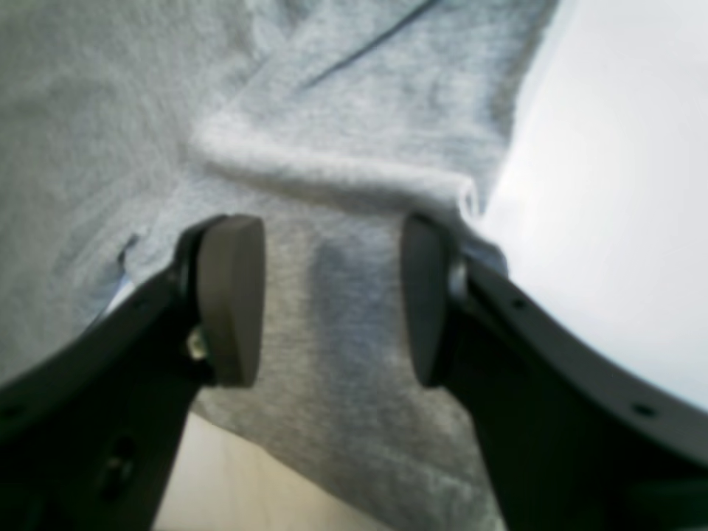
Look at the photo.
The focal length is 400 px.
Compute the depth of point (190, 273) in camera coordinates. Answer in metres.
0.084 metres
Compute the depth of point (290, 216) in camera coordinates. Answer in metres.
0.134 metres
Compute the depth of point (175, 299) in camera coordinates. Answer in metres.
0.082 metres
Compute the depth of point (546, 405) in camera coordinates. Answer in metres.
0.063 metres
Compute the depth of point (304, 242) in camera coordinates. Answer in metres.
0.131 metres
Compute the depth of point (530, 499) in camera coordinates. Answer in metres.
0.068 metres
